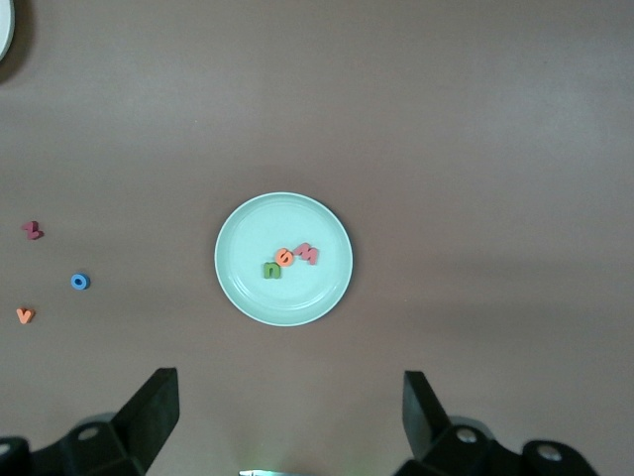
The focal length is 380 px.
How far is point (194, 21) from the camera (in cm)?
51.6
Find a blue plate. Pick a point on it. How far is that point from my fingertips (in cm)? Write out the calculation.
Where the fingertips would meet: at (294, 379), depth ≈ 16.4 cm
Blue plate: at (271, 222), depth ≈ 55.8 cm
Forward = object depth - fingertip depth = 55.8 - 16.4 = 39.4 cm
Right of the fingertips ≈ -5.8 cm
Down from the fingertips ≈ -8.4 cm
Distance = √(forward² + right² + down²) = √(39.4² + (-5.8)² + (-8.4)²) = 40.7 cm
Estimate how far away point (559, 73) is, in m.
0.51
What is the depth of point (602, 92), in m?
0.51
